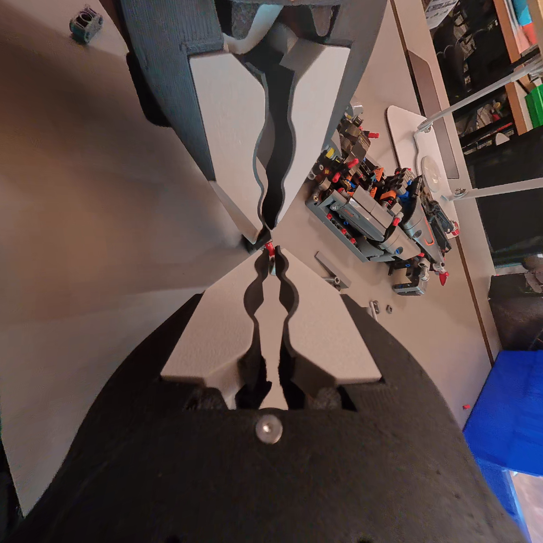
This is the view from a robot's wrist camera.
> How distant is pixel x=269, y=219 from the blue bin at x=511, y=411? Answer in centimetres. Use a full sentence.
From the blue bin at x=511, y=411 to pixel x=269, y=219 it is 45.1 centimetres.
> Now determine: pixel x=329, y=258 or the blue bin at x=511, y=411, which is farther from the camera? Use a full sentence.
From the camera's viewpoint, the farther of pixel x=329, y=258 and the blue bin at x=511, y=411 is the blue bin at x=511, y=411.
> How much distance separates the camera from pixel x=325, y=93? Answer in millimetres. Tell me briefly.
The range from the camera to pixel x=325, y=93 is 97 millimetres.
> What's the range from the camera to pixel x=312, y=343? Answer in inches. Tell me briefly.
The distance between the lens and pixel x=312, y=343 is 2.9 inches.
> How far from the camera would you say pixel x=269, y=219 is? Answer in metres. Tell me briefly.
Looking through the camera, pixel x=269, y=219 is about 0.145 metres away.
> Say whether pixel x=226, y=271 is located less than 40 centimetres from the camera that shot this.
Yes.
